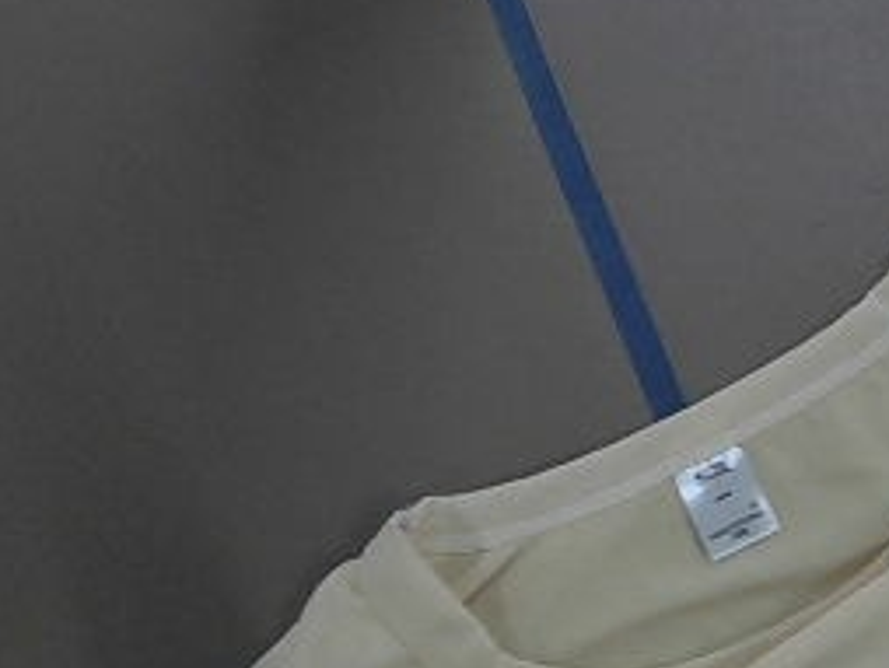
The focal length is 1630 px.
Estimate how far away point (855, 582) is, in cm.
43.2
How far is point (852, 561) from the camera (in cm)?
43.4
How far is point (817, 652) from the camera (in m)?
0.423
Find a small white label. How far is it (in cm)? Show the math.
Location: (722, 501)
Edge pixels: (705, 463), (747, 548)
Size in the image = √((747 − 705)² + (548 − 463)²) = 95 px
Physical size ≈ 2.5 cm
Depth = focal length × physical size / size in the image = 1630 × 2.5 / 95 = 42.9 cm
